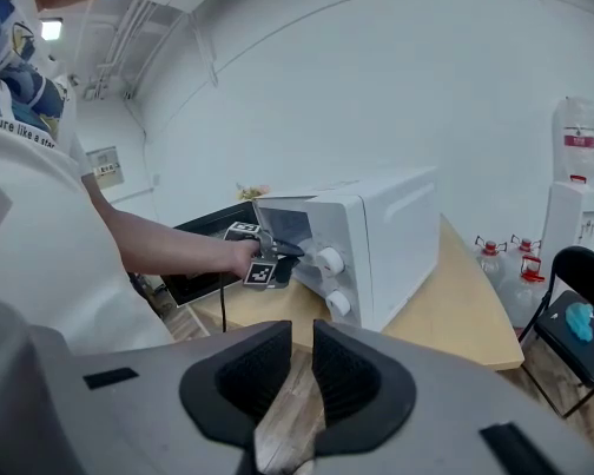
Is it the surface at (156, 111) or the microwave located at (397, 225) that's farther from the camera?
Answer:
The surface at (156, 111)
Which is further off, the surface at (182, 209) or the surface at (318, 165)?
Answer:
The surface at (182, 209)
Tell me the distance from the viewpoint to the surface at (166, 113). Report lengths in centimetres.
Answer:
159.9cm
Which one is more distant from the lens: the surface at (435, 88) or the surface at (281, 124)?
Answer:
The surface at (281, 124)
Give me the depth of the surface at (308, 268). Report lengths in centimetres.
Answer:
43.4cm
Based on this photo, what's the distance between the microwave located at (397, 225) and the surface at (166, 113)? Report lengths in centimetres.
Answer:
263.1cm
